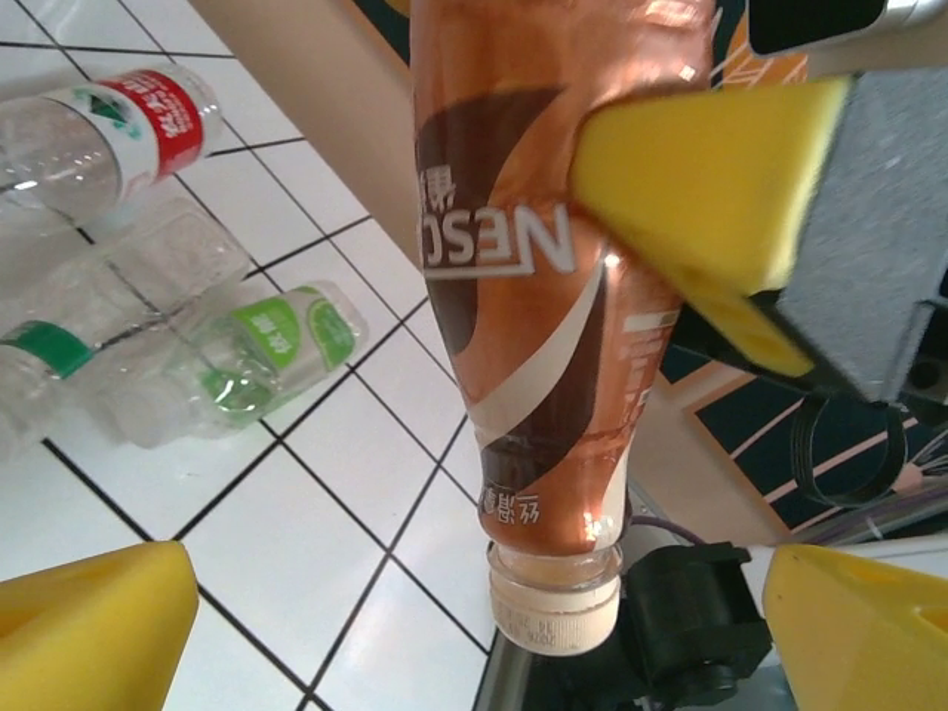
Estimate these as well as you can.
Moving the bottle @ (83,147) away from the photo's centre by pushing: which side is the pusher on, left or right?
right
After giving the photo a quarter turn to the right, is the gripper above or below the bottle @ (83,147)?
below
